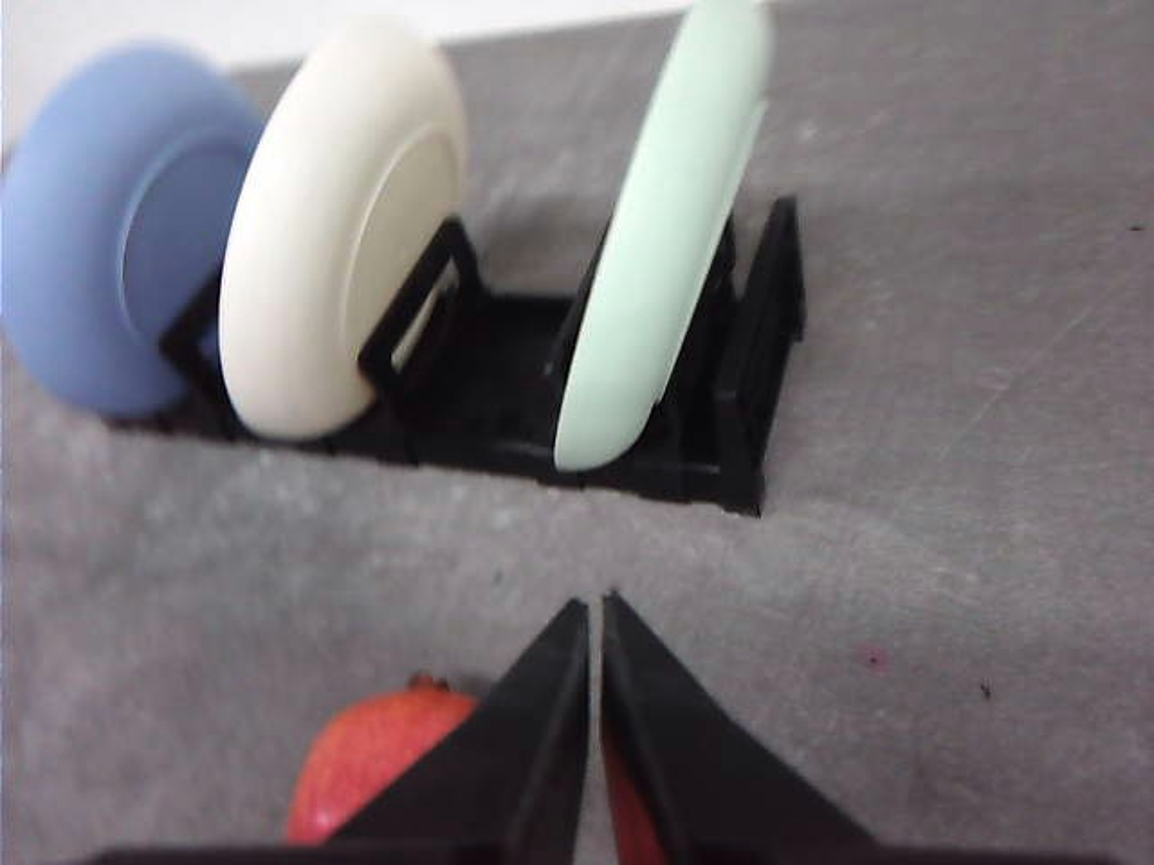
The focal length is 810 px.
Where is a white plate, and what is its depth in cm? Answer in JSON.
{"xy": [354, 181], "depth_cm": 31.3}
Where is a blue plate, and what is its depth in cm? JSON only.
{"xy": [127, 172], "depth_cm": 36.0}
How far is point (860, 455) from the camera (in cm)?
35.5
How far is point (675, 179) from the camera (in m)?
0.235
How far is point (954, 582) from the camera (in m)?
0.309
